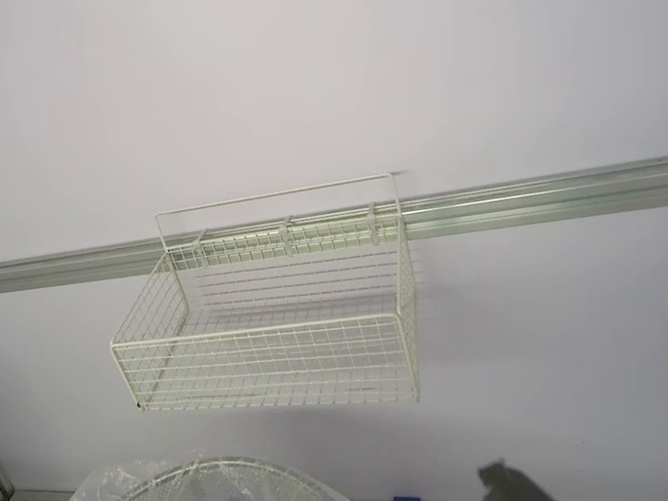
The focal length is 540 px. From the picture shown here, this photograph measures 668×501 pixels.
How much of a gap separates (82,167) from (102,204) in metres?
0.05

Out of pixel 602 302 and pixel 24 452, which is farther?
pixel 24 452

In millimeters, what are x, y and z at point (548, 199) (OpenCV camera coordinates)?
(187, -47, 541)

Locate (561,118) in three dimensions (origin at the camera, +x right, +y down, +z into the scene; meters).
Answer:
(0.192, -0.112, 0.517)

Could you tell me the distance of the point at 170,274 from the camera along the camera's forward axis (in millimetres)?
627

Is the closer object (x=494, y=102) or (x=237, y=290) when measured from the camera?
(x=494, y=102)

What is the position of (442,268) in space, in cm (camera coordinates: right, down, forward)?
(10.5, 1.4, 60.2)

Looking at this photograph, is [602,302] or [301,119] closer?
[301,119]

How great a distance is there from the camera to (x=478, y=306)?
0.62m

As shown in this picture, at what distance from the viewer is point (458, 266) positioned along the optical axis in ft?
1.97

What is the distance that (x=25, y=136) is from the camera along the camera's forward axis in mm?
568

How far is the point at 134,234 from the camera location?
2.025 feet

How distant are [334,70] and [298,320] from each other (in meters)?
0.27

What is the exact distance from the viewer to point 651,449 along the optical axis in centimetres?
68.7

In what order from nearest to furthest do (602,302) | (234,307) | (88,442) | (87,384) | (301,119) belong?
(301,119) → (602,302) → (234,307) → (87,384) → (88,442)

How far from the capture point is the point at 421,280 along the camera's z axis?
612mm

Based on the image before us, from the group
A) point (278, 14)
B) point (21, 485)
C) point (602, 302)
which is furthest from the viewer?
point (21, 485)

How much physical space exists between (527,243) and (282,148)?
9.99 inches

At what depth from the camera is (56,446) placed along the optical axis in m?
0.83

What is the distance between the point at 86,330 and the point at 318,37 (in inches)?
19.09

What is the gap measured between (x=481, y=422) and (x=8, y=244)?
0.62 meters

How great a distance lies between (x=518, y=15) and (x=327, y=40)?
0.16m

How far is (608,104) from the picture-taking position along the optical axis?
0.51m
